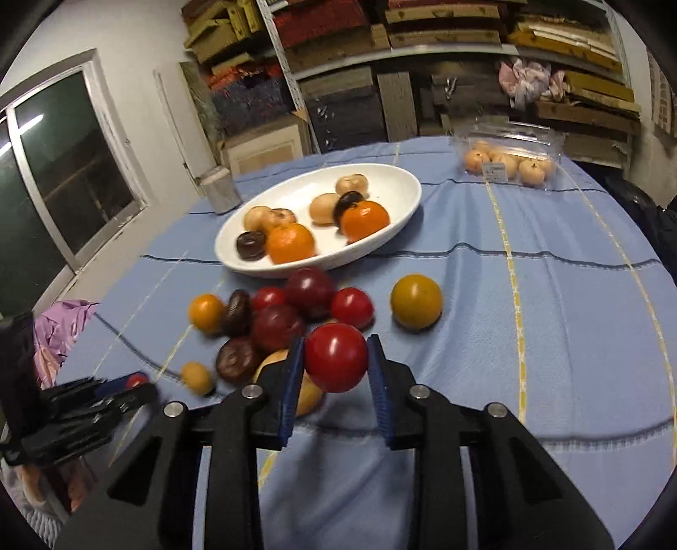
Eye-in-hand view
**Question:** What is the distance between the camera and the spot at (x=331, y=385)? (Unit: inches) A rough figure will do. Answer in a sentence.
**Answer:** The camera is separated from the spot at (x=331, y=385) by 4 inches.

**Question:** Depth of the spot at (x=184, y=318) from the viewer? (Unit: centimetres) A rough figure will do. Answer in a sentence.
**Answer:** The estimated depth of the spot at (x=184, y=318) from the camera is 27 centimetres.

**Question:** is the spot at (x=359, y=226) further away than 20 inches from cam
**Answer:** no

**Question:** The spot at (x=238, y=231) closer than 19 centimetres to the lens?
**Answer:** no

